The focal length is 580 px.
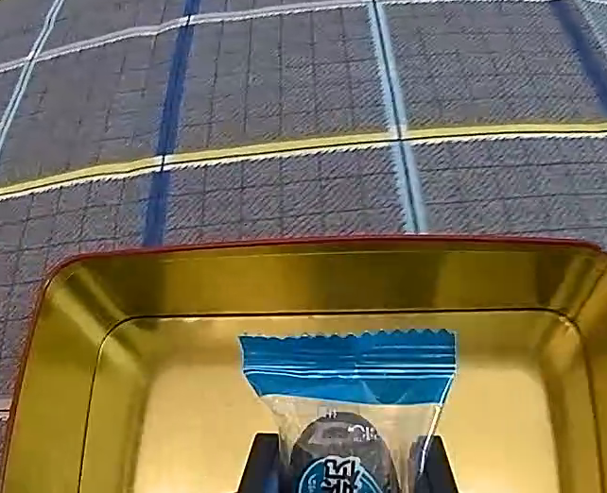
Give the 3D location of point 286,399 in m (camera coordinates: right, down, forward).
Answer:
(-0.003, 0.030, 0.111)

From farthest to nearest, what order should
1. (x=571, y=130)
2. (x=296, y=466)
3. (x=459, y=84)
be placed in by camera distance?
1. (x=459, y=84)
2. (x=571, y=130)
3. (x=296, y=466)

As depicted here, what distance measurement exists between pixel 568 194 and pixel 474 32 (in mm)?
110

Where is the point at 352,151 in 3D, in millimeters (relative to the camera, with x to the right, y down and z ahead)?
(20, -40, 244)

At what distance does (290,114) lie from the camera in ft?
0.853

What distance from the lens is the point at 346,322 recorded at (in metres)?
0.199

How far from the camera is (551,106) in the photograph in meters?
0.247

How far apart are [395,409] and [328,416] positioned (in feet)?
0.042

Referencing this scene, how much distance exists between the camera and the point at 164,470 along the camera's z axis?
18.1 cm

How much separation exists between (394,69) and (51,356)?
0.198 metres

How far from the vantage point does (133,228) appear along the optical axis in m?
0.237

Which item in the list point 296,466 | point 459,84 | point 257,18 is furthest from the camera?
point 257,18

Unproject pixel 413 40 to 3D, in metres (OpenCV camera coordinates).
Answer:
(0.054, -0.106, 0.281)

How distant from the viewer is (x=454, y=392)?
183mm

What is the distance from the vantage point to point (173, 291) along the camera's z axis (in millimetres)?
187

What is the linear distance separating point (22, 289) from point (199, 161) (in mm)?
95

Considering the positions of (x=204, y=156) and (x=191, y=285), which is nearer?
(x=191, y=285)

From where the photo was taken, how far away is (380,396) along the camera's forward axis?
107 millimetres

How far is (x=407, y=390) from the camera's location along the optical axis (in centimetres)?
10.7

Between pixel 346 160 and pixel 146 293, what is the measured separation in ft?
0.335

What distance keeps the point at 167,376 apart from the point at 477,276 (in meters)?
0.111

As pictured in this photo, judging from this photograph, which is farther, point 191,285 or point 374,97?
point 374,97

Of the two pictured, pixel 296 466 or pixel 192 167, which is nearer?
pixel 296 466
